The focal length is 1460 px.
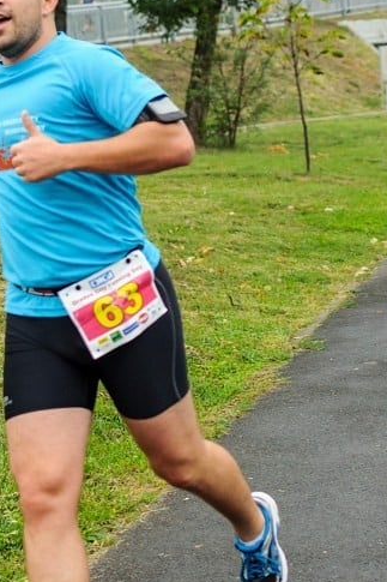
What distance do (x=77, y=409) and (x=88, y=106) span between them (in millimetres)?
832

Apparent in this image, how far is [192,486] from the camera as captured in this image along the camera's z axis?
14.0 ft

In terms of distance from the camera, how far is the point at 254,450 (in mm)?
6846

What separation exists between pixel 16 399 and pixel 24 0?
1108 millimetres

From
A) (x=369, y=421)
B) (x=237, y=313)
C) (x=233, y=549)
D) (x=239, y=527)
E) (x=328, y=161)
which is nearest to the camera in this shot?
(x=239, y=527)

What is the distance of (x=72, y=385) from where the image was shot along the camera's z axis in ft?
13.2

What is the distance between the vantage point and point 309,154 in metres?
24.0

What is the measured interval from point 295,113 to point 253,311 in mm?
26467

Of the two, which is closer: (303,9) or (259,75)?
(303,9)

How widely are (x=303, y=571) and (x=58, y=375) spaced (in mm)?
1497

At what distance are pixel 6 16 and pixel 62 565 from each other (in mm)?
1501

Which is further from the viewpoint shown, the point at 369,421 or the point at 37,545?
the point at 369,421

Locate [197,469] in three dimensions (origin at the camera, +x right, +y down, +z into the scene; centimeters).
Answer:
(1, 51, 423)

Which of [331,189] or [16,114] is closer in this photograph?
[16,114]

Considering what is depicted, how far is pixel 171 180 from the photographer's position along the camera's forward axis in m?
20.6

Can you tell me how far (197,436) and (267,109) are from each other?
22.9 meters

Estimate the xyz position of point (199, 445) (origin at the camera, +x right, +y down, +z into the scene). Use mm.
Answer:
(17, 442, 4224)

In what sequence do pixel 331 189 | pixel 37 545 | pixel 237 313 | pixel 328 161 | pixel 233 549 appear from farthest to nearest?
1. pixel 328 161
2. pixel 331 189
3. pixel 237 313
4. pixel 233 549
5. pixel 37 545

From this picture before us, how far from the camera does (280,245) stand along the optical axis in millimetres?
14511

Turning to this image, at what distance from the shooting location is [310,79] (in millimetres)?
40631

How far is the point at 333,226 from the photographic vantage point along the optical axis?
16.3 meters

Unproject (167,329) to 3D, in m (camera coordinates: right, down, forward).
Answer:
(-0.07, 0.11, 4.10)

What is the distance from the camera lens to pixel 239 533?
461 centimetres
